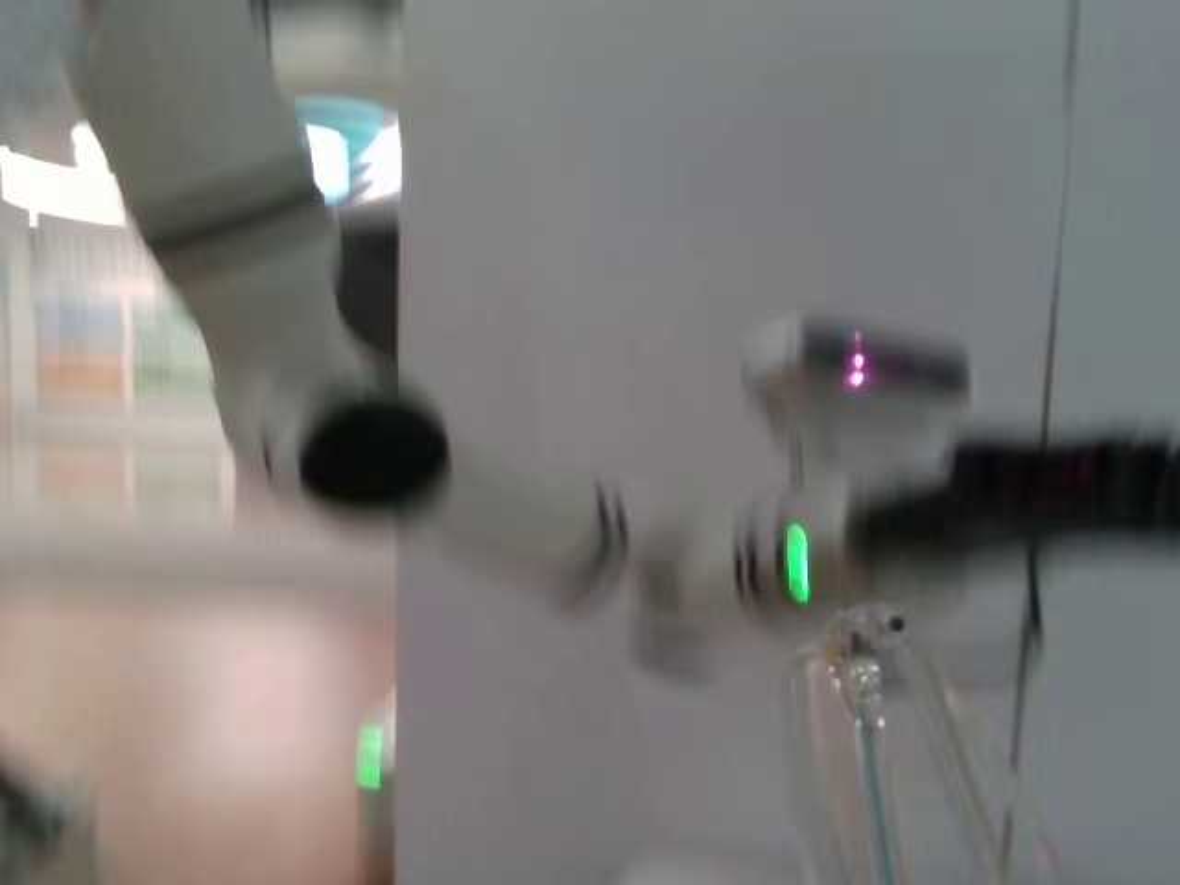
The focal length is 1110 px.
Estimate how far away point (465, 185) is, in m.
0.71
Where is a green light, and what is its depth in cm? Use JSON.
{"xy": [371, 745], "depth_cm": 210.9}
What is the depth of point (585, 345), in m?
0.70
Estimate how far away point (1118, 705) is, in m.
0.66
